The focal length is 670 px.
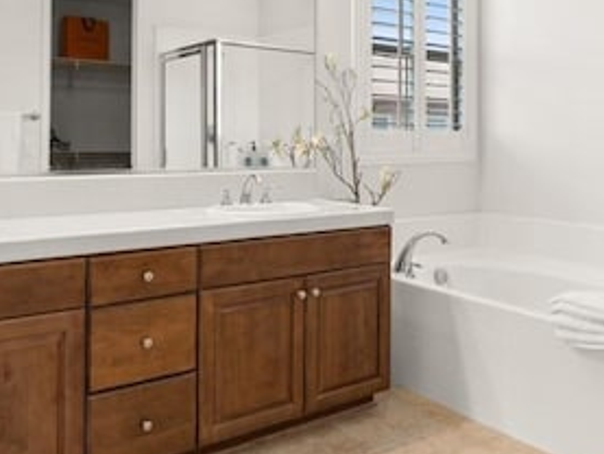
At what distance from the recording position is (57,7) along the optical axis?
242cm

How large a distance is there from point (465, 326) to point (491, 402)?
30 centimetres

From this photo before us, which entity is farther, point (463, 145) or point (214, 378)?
point (463, 145)

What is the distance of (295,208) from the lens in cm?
283

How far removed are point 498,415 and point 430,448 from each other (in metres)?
0.34

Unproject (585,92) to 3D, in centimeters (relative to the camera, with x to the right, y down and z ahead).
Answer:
(143, -69, 338)

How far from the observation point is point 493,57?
3.79 meters

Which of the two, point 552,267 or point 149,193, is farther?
point 552,267

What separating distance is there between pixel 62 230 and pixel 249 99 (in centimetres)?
118

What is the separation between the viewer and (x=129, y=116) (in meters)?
2.62

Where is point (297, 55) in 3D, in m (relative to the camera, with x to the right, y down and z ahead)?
(-0.02, -0.81, 3.10)

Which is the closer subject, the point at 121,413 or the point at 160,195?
the point at 121,413

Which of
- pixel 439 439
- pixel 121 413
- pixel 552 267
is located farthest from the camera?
pixel 552 267

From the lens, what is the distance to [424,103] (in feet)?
11.8

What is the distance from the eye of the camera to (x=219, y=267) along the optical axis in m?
2.31

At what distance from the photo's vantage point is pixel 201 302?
2.28 metres

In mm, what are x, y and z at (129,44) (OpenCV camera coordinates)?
(-687, -730, 2595)

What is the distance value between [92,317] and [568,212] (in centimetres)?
251

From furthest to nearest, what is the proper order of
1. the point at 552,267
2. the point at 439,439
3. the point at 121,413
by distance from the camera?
1. the point at 552,267
2. the point at 439,439
3. the point at 121,413

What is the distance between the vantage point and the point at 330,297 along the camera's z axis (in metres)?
2.63

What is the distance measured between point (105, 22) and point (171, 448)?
1552 mm

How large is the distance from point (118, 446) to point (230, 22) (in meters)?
1.73

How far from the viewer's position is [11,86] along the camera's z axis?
236 centimetres
